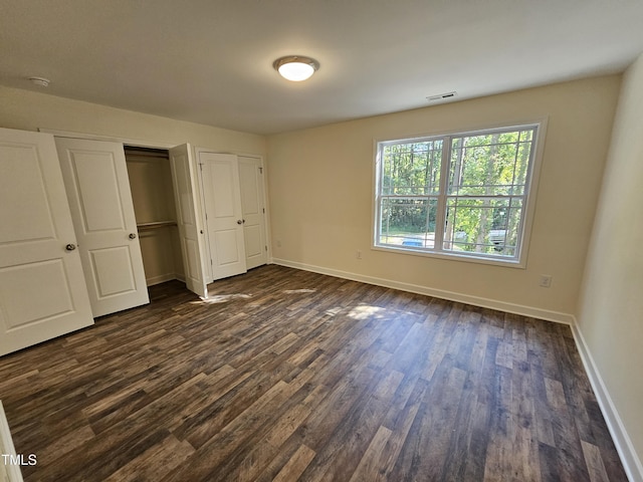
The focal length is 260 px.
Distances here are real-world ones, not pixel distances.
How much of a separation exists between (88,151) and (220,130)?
1820 mm

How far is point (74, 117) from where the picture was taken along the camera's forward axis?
9.14 feet

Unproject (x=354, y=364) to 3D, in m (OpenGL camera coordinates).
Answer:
(0.28, -1.06, -2.20)

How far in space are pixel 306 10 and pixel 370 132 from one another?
2386 mm

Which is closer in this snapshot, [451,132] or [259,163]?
[451,132]

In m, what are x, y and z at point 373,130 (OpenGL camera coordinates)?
(0.74, 1.59, -3.66)

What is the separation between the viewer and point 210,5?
1.40 m

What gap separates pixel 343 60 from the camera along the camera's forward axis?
2.02m

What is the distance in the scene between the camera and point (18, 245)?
2.38 metres

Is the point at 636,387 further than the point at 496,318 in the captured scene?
No

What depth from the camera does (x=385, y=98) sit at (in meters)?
2.91

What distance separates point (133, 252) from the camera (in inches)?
129

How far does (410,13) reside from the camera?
4.88 ft

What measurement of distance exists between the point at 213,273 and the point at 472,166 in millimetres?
4067

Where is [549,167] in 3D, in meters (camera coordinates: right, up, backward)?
(2.36, 0.76, -2.65)

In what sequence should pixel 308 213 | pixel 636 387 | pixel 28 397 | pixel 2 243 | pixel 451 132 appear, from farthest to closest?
pixel 308 213
pixel 451 132
pixel 2 243
pixel 28 397
pixel 636 387

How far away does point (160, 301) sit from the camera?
3.51m

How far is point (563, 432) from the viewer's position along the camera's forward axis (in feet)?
5.12

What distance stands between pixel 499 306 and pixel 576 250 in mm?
957

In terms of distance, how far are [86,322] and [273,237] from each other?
3069 millimetres

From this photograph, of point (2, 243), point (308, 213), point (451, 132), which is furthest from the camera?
point (308, 213)

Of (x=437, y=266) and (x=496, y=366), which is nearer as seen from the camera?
(x=496, y=366)

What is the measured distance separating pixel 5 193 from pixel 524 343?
195 inches
